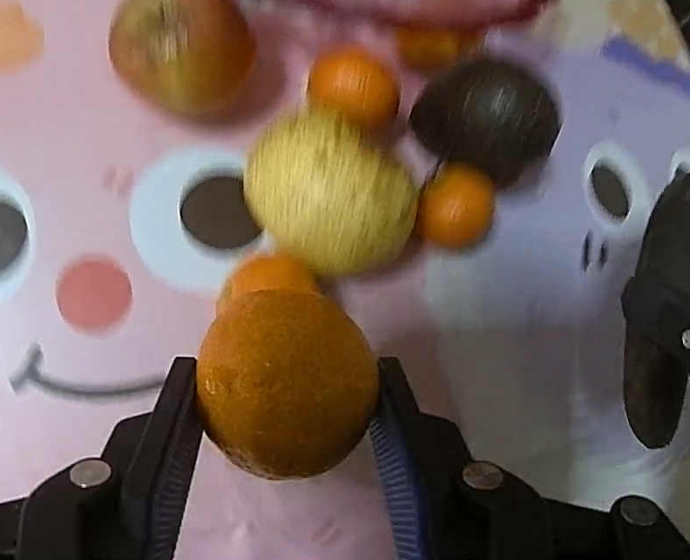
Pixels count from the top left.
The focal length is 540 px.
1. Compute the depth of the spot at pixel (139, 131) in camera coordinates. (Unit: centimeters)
It's 23.3 centimeters away.
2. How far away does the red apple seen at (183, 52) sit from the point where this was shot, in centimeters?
About 19.3 centimeters from the camera.
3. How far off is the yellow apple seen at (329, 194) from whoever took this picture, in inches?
The yellow apple seen at (329, 194) sits about 7.7 inches away.
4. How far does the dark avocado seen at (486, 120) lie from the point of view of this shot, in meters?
Looks like 0.216 meters.
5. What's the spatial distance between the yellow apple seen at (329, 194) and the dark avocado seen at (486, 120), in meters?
Close to 0.079 meters.
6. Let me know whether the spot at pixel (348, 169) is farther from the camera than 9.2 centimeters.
yes
